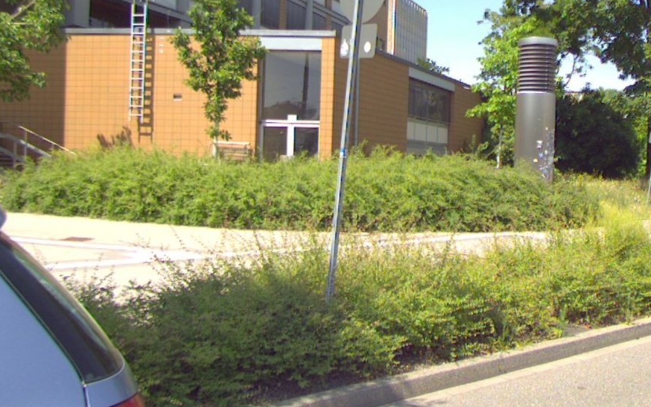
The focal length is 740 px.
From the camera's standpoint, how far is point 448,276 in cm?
677

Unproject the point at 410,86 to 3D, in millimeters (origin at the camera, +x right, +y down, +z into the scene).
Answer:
(3315, -4375, 28400)

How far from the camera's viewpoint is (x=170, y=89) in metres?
23.9

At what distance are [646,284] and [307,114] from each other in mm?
20279

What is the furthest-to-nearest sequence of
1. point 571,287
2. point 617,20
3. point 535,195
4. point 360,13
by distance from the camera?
point 617,20
point 535,195
point 571,287
point 360,13

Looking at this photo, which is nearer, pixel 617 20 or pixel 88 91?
pixel 88 91

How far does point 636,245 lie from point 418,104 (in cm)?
2154

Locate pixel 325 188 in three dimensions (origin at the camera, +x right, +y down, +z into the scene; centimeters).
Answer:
(3, -28, 1449)

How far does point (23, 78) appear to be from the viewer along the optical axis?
2087 centimetres

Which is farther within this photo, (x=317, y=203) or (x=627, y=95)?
(x=627, y=95)

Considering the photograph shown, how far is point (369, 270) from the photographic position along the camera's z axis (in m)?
5.81

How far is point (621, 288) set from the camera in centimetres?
773

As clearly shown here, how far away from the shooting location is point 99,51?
2463 cm

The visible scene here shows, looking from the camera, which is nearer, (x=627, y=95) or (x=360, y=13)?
(x=360, y=13)

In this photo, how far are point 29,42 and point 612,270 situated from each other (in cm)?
1785

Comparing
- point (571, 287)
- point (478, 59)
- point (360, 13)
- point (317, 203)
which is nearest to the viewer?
point (360, 13)

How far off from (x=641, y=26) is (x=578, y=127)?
34.4 feet

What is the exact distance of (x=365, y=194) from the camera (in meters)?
14.5

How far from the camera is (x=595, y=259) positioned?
7.13 metres

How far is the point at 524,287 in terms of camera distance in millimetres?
6501

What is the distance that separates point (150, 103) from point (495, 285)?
19.5 m

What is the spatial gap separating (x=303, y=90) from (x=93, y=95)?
7.08m

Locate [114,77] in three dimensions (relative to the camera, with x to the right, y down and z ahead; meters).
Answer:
(-6.85, -3.97, 24.53)
